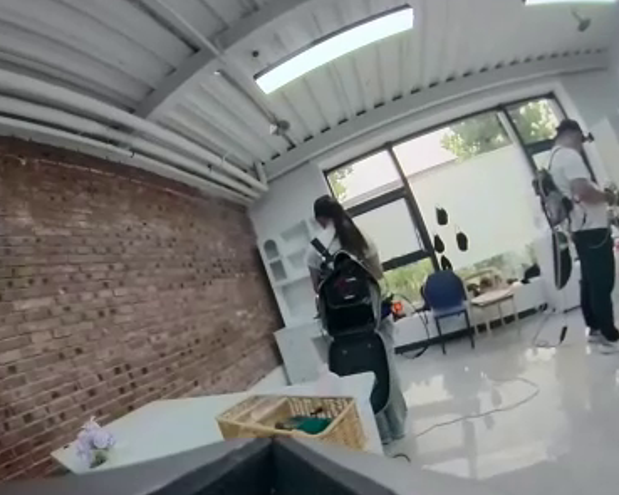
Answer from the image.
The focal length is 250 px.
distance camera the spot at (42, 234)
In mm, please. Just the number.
1012
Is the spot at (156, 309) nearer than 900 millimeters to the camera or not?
No
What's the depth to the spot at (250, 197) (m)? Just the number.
3.391
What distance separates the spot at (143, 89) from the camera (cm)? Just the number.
168.8
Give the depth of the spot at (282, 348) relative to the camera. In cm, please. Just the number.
264.9
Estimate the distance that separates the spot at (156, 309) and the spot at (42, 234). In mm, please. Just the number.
902
